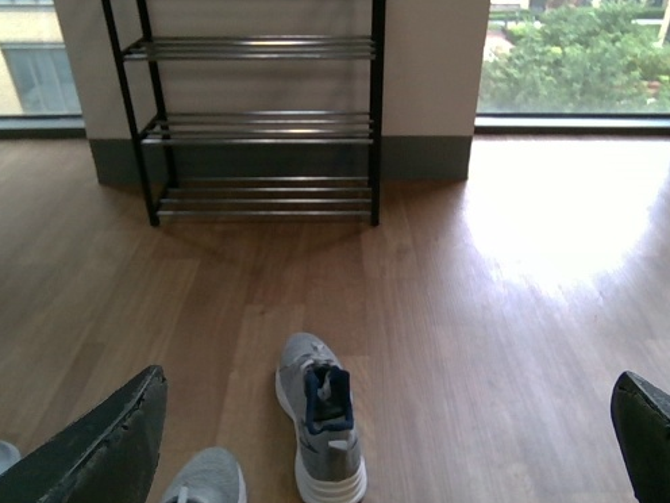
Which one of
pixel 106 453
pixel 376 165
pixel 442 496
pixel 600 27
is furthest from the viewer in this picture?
pixel 600 27

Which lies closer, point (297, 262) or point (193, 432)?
point (193, 432)

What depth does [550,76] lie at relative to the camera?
5.162 ft

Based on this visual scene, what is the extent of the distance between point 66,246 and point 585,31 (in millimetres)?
1445

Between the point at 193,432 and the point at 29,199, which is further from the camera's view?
the point at 29,199

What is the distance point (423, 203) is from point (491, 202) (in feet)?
0.505

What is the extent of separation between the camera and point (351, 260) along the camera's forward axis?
102.7 cm

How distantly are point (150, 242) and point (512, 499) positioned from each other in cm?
81.3

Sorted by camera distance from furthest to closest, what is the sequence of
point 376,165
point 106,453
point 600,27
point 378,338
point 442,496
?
point 600,27
point 376,165
point 378,338
point 442,496
point 106,453

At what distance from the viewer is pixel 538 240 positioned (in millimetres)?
1075

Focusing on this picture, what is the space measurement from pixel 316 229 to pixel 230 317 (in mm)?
311

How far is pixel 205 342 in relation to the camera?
840mm

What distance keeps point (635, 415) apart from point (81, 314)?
3.107 ft

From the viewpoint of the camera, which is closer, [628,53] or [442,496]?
[442,496]

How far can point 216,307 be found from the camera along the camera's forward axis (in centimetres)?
91.4

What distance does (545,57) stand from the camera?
1.546 metres

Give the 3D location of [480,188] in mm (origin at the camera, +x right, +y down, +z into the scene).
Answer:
(343, -148, 1267)

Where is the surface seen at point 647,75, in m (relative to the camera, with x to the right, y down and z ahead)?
(0.917, -0.517, 1.558)

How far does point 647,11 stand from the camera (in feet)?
4.817

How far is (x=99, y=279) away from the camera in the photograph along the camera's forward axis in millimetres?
989

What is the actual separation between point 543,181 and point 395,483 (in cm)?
90.8

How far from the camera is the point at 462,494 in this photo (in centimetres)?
62.3

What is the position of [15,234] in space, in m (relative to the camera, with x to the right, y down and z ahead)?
(-0.667, -0.035, 1.131)
